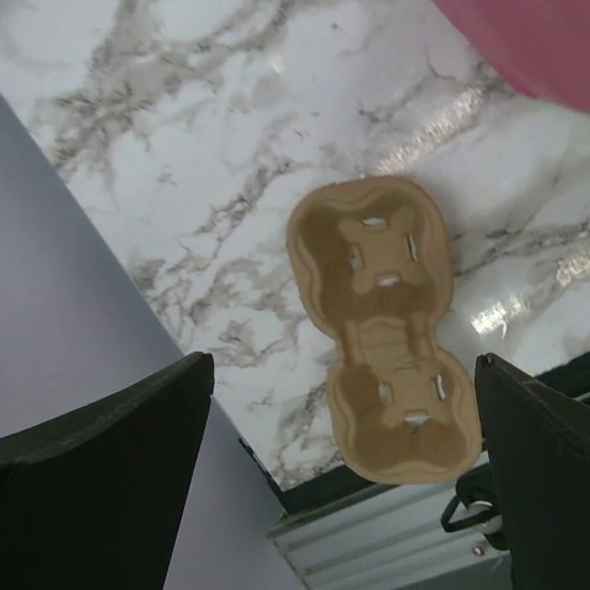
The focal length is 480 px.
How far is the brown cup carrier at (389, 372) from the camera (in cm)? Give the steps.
Real size: about 21.2 cm
Endpoints: (356, 181), (409, 482)
Size in pixels = sqrt((409 - 356)^2 + (482 - 181)^2) = 306 px
Distance = focal length * real size / size in pixels = 480 * 21.2 / 306 = 33.3 cm
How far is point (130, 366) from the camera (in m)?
0.406
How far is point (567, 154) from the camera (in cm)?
29.8
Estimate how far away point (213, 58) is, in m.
0.344
